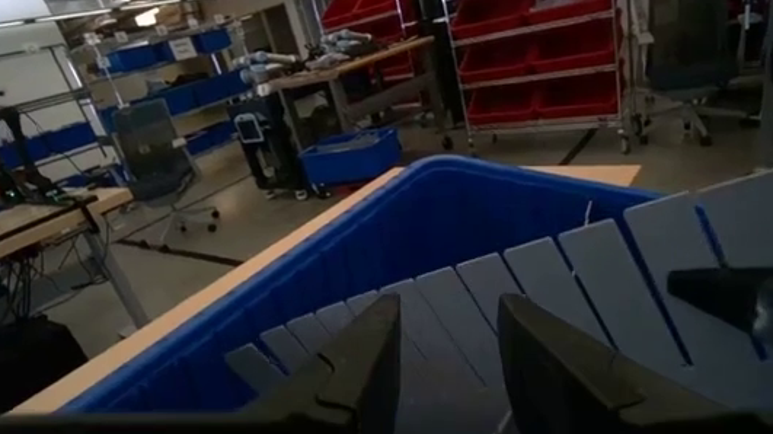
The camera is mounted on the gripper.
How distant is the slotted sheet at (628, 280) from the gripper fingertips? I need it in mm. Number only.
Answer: 163
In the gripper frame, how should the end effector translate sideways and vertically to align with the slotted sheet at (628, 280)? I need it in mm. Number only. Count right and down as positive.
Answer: [99, 48]
